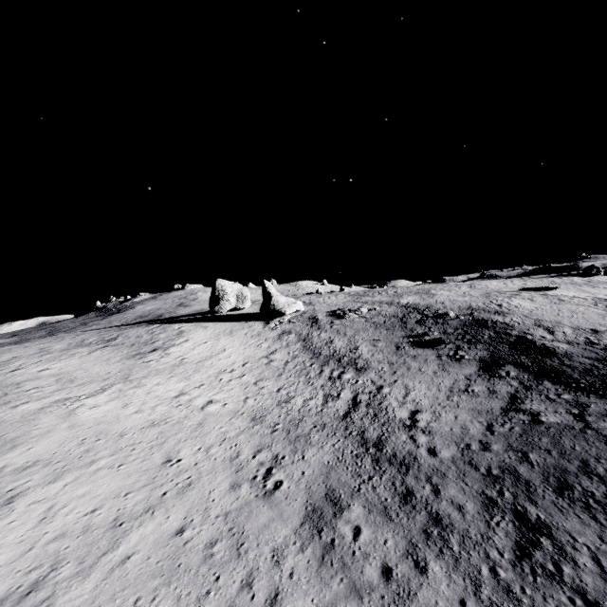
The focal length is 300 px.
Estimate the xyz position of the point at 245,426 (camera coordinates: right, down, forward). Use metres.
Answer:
(-3.90, 8.21, 20.28)

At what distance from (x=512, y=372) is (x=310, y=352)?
1869cm

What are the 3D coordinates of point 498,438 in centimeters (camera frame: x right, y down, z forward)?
(1011, 701, 1575)

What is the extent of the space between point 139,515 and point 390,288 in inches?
2475

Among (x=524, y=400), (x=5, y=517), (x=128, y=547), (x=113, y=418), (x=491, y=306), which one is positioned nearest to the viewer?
(x=128, y=547)

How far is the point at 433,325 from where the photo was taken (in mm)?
36438

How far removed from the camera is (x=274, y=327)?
4334 centimetres

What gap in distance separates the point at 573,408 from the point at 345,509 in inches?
579

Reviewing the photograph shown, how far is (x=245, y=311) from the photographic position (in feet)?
185

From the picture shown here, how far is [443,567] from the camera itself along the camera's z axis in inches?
356

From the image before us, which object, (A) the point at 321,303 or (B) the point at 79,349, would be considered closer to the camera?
(B) the point at 79,349

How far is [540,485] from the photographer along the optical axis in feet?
39.5

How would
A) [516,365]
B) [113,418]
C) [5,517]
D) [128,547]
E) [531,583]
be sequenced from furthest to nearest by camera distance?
[516,365] > [113,418] > [5,517] > [128,547] > [531,583]

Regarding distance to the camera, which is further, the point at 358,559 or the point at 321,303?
the point at 321,303

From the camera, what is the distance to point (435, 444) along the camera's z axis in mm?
16219

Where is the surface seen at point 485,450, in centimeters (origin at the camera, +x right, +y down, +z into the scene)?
(897, 728, 1498)

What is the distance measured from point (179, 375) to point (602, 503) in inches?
1139

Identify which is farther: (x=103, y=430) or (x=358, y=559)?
(x=103, y=430)

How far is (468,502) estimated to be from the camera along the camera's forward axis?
11.7 metres

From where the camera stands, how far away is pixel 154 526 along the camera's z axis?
11641 mm

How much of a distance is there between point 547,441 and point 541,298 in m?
35.2

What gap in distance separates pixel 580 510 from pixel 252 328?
122 ft

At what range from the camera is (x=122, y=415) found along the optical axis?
21.2 m
